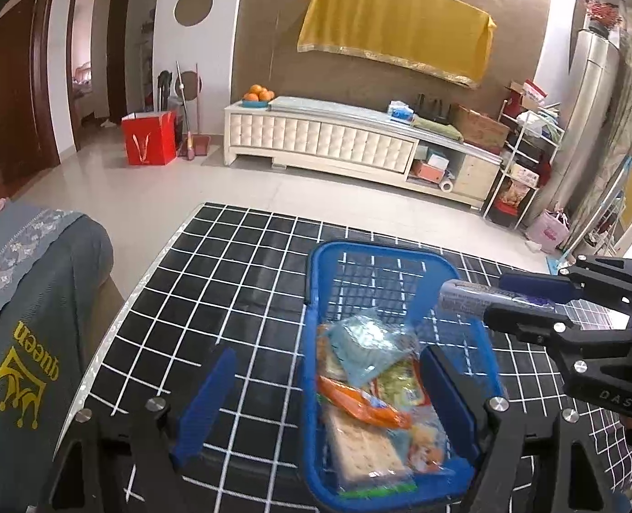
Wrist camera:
> Give the depth of the spot at x=525, y=240 relative to the camera. Report lengths in feet. Round it. Format: JSON
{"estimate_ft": 5}
> Which is the more faraway one, the spot at x=262, y=214 or the spot at x=359, y=50? Format: JSON
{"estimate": "spot at x=359, y=50"}
> What distance is the spot at x=417, y=153 from the camera at, in feet? Round it. Format: JSON
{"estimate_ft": 5}
> Tell me how far into the scene the spot at x=493, y=199 sits, measured from the camera. Report lengths in feet. Round it. Format: JSON
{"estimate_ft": 5}
> How far is the spot at x=525, y=240 from the spot at x=262, y=214, in feet? Round it. Format: JSON
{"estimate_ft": 6}
